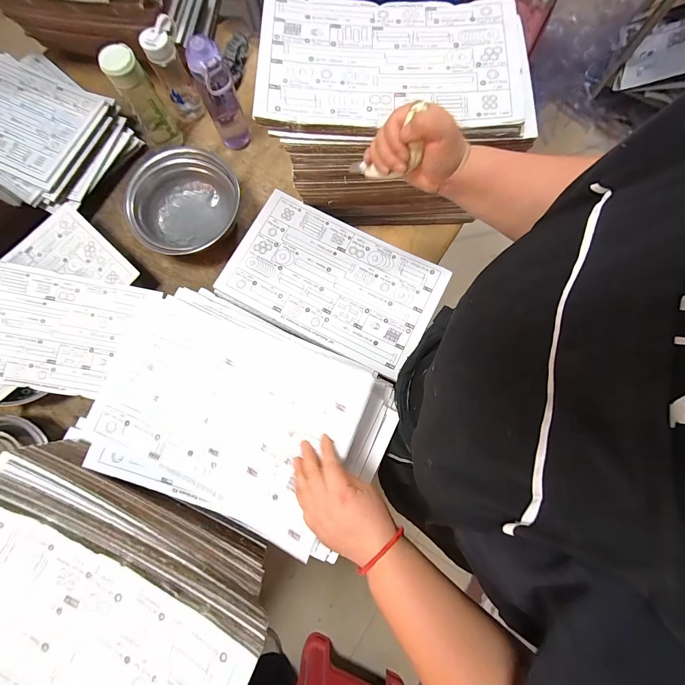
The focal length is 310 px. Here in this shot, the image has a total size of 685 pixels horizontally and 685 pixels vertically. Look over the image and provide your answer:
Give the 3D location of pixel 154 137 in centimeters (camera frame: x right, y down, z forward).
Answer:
(-46.3, -50.4, 75.2)

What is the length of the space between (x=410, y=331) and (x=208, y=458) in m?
0.39

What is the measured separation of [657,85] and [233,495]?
2.29 m

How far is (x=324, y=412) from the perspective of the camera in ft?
1.36

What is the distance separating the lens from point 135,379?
0.48 m

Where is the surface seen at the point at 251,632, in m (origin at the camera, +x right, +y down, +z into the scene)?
(-0.100, 0.317, 0.335)

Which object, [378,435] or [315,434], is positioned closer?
[315,434]

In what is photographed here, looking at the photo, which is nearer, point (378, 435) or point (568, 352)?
point (568, 352)

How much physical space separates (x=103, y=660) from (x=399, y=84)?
2.697 ft

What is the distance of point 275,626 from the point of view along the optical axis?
1182 mm

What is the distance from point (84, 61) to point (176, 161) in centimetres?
51.3

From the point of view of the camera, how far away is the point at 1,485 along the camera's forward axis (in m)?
0.38

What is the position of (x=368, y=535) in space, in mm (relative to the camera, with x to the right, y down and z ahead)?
(27, 201, 318)

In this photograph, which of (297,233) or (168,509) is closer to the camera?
(168,509)

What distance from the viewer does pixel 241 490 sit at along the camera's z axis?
0.42 meters

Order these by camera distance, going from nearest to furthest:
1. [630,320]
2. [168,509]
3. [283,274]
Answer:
[630,320] < [168,509] < [283,274]

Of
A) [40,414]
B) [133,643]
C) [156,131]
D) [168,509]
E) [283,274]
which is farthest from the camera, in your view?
[156,131]

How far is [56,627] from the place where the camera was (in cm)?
33.8

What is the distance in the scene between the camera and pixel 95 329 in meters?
0.63

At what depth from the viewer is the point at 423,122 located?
1.013 feet

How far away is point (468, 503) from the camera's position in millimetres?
202

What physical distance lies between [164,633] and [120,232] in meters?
0.79

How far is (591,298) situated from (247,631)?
1.485 feet
